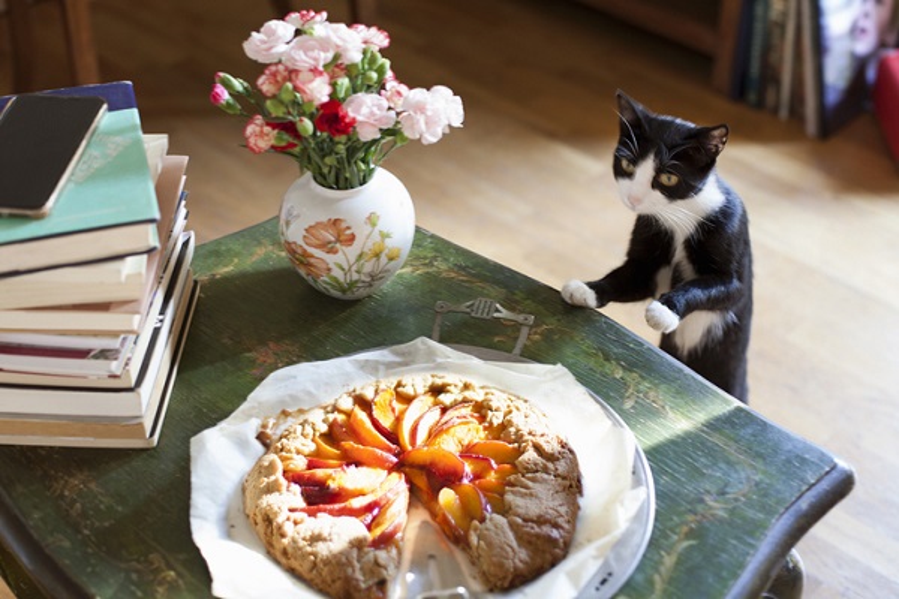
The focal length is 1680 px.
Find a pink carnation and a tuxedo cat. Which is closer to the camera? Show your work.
Pink carnation: pixel (430, 114), depth ≈ 144.3 cm
Tuxedo cat: pixel (682, 244), depth ≈ 159.0 cm
Comparison: 144.3 < 159.0
Closer: pink carnation
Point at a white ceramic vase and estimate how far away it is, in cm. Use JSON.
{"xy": [348, 234], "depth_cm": 150.3}
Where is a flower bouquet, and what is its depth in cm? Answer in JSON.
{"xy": [330, 98], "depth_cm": 144.2}
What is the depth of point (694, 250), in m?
1.58
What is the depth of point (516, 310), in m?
1.57
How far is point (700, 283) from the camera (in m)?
1.56
